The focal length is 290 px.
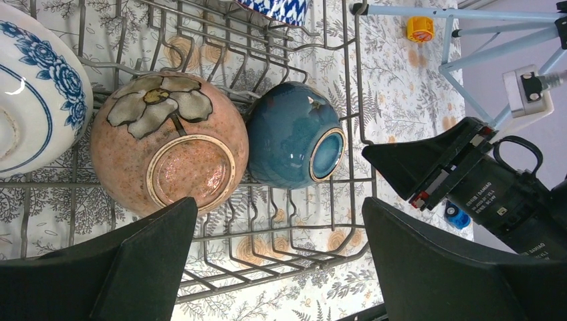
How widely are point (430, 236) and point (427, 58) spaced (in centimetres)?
67.8

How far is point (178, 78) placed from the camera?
0.218m

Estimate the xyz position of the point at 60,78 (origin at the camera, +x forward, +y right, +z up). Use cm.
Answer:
(17.9, -14.2, 5.4)

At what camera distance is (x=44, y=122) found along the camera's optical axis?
0.175m

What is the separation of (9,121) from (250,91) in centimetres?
23.8

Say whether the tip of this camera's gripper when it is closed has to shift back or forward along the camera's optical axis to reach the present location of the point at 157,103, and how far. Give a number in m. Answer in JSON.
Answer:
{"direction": "forward", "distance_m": 0.048}

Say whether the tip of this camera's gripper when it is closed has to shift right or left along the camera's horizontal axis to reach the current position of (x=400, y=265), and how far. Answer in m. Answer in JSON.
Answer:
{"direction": "right", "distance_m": 0.044}

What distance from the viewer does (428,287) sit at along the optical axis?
0.084m

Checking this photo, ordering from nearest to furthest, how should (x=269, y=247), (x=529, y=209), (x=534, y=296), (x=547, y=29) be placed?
1. (x=534, y=296)
2. (x=529, y=209)
3. (x=269, y=247)
4. (x=547, y=29)

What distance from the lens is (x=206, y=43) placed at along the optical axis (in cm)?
32.9

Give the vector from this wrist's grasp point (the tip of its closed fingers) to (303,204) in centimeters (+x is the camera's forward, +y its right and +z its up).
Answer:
(24.5, 2.7, -3.8)

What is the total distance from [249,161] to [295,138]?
5.6cm

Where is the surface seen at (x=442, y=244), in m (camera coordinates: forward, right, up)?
(0.083, 0.046, -0.023)

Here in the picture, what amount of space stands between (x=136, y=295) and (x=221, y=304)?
0.254m

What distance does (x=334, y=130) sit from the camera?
0.951ft

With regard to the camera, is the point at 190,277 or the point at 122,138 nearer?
the point at 122,138

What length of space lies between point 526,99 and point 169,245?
11.29 inches

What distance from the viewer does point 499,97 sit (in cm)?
73.1

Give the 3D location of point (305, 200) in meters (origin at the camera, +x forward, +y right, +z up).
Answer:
(0.397, 0.028, -0.050)

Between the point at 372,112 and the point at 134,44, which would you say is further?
the point at 372,112

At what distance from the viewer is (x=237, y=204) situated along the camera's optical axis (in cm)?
33.5

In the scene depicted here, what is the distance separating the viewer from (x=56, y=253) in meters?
0.077

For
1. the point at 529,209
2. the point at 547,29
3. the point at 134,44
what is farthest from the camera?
the point at 547,29

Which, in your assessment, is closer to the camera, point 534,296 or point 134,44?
point 534,296

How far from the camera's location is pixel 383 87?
21.03 inches

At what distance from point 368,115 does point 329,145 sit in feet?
0.790

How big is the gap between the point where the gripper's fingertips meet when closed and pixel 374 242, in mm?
50
